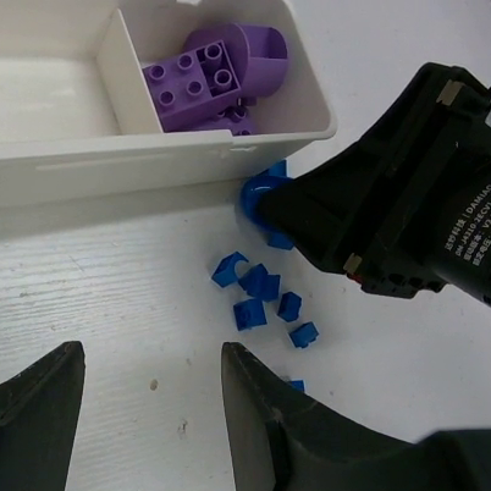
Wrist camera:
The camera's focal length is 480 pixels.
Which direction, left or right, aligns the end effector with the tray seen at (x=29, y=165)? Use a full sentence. For alignment with the tray seen at (x=29, y=165), the direction of travel is left.
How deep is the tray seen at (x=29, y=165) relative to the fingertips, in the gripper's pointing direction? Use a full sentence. To be level with the tray seen at (x=29, y=165), the gripper must still advance 75 mm.
